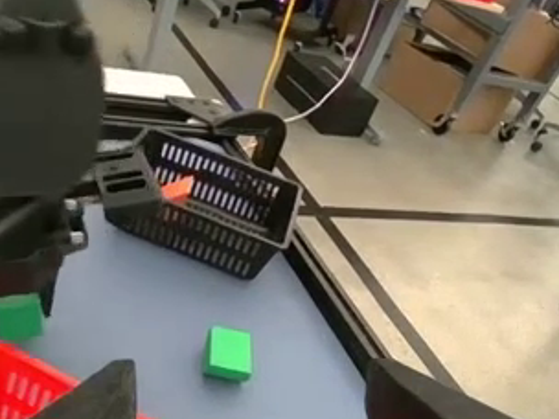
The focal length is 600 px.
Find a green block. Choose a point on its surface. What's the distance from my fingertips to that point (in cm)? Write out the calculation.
Where the fingertips would meet: at (250, 382), depth ~ 10.9 cm
Green block: at (230, 342), depth ~ 40.6 cm
Ahead = object depth - fingertip depth = 40.6 - 10.9 = 29.7 cm
Right of the fingertips ~ 1.5 cm
Down from the fingertips ~ 2.4 cm
Distance = sqrt(ahead**2 + right**2 + down**2) = sqrt(29.7**2 + 1.5**2 + 2.4**2) = 29.8 cm
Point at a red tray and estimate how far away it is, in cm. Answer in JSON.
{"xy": [0, 386], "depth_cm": 31.5}
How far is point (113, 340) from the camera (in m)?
0.407
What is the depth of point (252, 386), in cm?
41.1
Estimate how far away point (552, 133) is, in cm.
360.4
